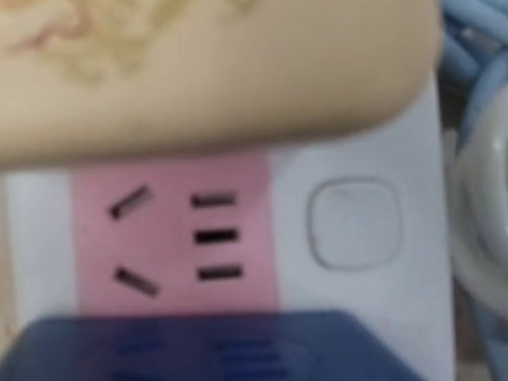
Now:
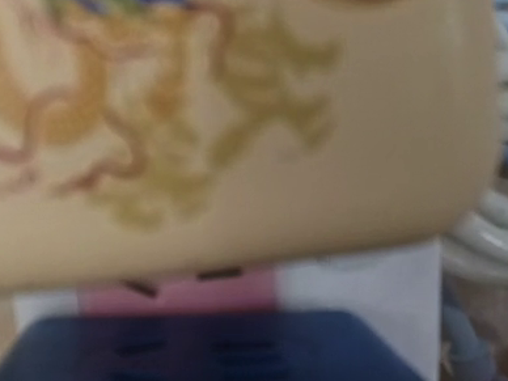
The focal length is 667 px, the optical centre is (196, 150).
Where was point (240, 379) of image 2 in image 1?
on the gripper
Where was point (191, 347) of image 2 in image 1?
on the gripper
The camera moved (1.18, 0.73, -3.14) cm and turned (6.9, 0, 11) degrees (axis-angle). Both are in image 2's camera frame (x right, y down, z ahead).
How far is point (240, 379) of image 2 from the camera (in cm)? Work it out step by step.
Same point in image 1: it moves with the camera, so can't triangulate
Depth by eye ~ 8.0 cm
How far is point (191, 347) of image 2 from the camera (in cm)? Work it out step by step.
Same point in image 1: it moves with the camera, so can't triangulate
Depth by eye ~ 9.2 cm
